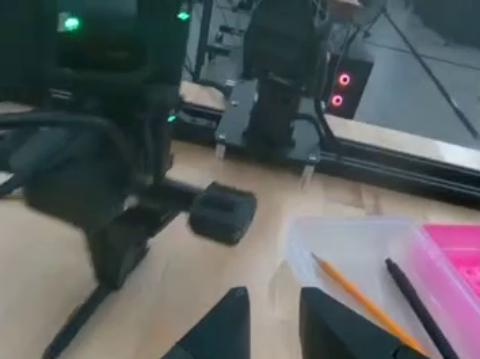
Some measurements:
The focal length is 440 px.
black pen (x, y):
<414, 305>
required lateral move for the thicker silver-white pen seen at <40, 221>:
not visible
